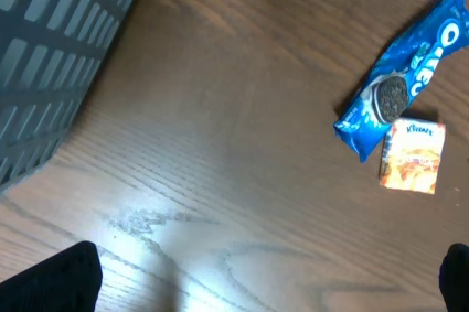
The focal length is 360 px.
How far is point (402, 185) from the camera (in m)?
0.363
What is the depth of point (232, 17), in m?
0.355
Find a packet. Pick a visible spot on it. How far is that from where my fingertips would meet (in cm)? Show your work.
Where the fingertips would meet: at (264, 263), depth ≈ 9.5 cm
Packet: at (446, 32), depth ≈ 33.8 cm
Forward = object depth - fingertip depth = 33.8 - 9.5 = 24.3 cm
Right of the fingertips ≈ 17.0 cm
Down from the fingertips ≈ -13.3 cm
Distance = √(forward² + right² + down²) = √(24.3² + 17.0² + (-13.3)²) = 32.5 cm
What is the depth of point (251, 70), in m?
0.362
